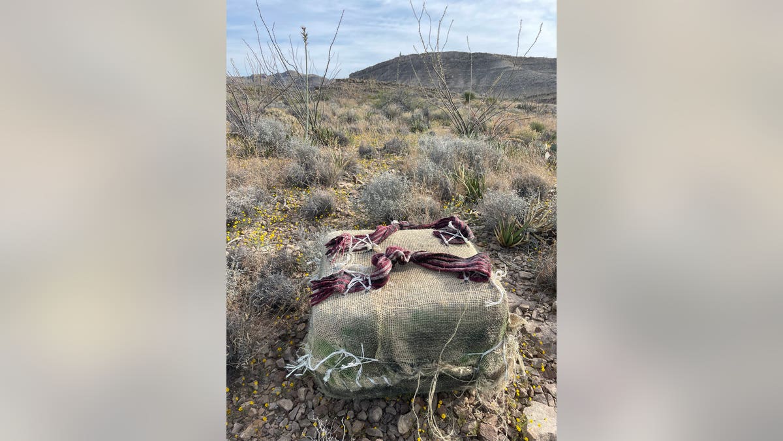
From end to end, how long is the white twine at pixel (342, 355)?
24.6 centimetres
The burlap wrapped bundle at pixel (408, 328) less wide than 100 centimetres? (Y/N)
Y
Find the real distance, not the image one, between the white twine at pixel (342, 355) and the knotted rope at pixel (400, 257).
30.7 centimetres
